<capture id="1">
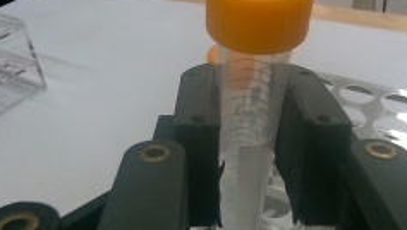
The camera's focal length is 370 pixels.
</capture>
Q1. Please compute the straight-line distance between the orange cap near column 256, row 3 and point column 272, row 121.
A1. 30 mm

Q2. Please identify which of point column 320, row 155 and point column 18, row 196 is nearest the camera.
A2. Point column 320, row 155

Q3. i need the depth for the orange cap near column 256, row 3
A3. 58 mm

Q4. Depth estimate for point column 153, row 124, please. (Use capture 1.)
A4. 321 mm

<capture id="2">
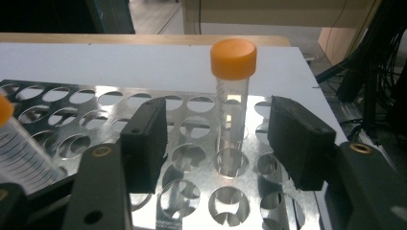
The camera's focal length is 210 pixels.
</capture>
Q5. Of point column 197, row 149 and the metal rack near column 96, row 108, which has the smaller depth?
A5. Point column 197, row 149

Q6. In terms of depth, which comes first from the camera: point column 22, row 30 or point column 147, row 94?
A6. Point column 147, row 94

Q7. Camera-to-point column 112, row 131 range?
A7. 131 mm

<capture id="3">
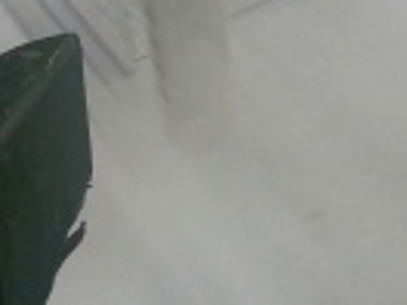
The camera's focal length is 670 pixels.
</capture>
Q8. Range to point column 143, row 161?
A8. 222 mm

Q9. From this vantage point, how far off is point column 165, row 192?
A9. 214 mm

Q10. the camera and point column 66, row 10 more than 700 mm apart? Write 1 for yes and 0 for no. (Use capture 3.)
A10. 0

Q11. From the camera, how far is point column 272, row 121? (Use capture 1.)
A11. 81 mm

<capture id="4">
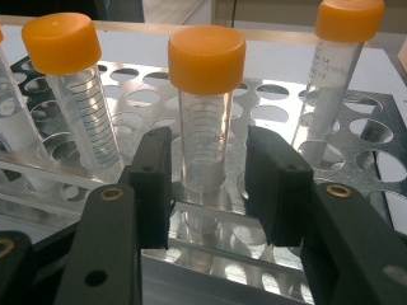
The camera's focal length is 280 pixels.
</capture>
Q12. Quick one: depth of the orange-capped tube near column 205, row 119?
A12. 85 mm

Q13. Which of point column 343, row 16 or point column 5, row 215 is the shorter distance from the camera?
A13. Point column 343, row 16

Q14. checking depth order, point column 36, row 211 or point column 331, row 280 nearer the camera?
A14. Point column 331, row 280

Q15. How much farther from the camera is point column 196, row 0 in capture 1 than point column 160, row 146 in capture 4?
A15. 508 mm

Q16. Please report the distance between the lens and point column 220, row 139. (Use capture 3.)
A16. 225 mm

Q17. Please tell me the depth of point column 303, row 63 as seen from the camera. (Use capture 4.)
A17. 343 mm

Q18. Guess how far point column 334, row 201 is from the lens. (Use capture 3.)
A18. 205 mm

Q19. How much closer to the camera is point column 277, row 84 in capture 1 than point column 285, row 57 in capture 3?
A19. 175 mm

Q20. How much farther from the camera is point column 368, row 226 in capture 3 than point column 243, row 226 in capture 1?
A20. 92 mm

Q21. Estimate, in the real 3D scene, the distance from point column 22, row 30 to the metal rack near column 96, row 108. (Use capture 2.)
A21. 1519 mm

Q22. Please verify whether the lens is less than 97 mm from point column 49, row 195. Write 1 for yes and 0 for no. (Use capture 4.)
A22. 0

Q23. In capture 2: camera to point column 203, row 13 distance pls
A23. 1425 mm

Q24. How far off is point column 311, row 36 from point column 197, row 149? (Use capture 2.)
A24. 2293 mm

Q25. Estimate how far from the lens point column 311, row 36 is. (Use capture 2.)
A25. 2007 mm

